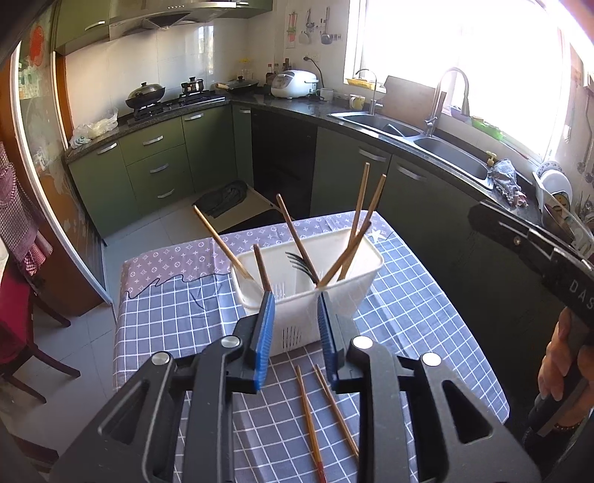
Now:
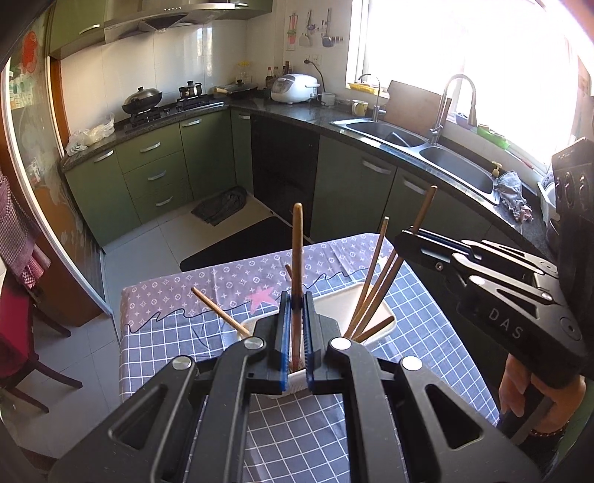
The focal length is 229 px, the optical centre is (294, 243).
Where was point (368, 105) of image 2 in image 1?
[365, 99]
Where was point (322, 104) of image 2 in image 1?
[321, 99]
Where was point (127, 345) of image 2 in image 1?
[125, 311]
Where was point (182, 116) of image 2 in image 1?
[184, 110]
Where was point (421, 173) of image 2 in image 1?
[418, 160]
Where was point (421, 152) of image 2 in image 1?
[417, 142]
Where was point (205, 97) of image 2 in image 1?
[207, 92]
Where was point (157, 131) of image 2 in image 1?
[159, 125]
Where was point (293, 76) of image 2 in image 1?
[293, 72]
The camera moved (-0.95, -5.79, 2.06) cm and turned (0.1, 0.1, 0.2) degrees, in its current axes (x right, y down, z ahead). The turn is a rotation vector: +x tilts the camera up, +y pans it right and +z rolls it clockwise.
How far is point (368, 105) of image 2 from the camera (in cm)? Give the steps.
In image 1: (365, 99)
Lens distortion: too large to triangulate
Depth ≈ 113.4 cm
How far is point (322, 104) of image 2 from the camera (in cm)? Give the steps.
In image 1: (321, 99)
Lens distortion: too large to triangulate
Depth ≈ 135.0 cm
